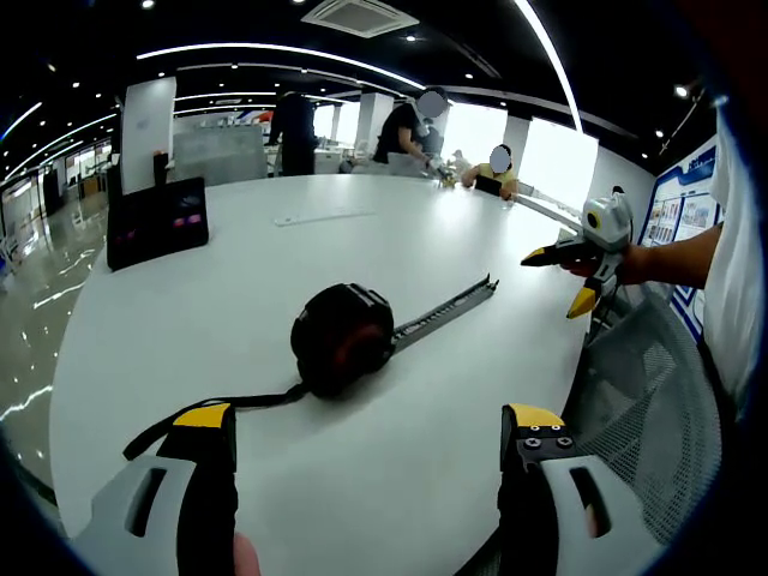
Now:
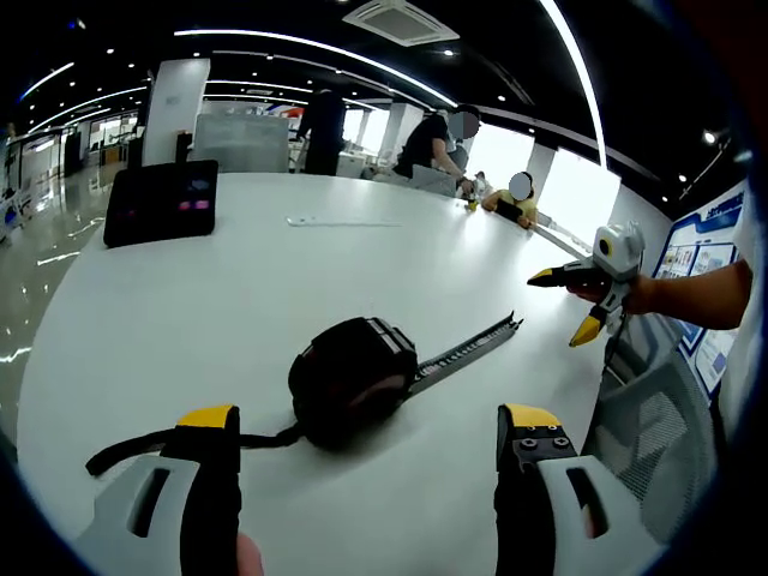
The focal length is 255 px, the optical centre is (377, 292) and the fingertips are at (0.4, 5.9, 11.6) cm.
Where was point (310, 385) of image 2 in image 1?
[308, 341]
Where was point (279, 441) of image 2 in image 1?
[289, 397]
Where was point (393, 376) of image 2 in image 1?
[371, 325]
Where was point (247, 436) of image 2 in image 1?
[263, 396]
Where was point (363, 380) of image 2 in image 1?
[349, 331]
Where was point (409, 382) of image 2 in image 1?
[389, 334]
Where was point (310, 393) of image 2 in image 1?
[309, 347]
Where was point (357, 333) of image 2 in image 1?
[339, 295]
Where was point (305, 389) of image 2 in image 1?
[305, 347]
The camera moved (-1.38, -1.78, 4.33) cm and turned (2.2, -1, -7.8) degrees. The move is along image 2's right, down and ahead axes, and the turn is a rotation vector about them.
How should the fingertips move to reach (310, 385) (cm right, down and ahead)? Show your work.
Match in image 1: (308, 341)
Lens distortion: too large to triangulate
Estimated depth ≈ 13.5 cm
Right of the camera ≈ -3.8 cm
Down from the camera ≈ 5.3 cm
Offset = (right, down, depth) - fingertips = (-3.8, 5.3, 13.5) - (0.4, 5.9, 11.6) = (-4.2, -0.6, 1.9) cm
If I closed now, would that point be between the fingertips? no
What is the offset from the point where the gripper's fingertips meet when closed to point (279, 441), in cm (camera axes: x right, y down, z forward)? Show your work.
Match in image 1: (289, 397)
Lens distortion: too large to triangulate
Estimated depth ≈ 14.6 cm
Right of the camera ≈ -6.8 cm
Down from the camera ≈ 10.3 cm
Offset = (right, down, depth) - fingertips = (-6.8, 10.3, 14.6) - (0.4, 5.9, 11.6) = (-7.2, 4.4, 3.0) cm
If I closed now, would that point be between the fingertips? no
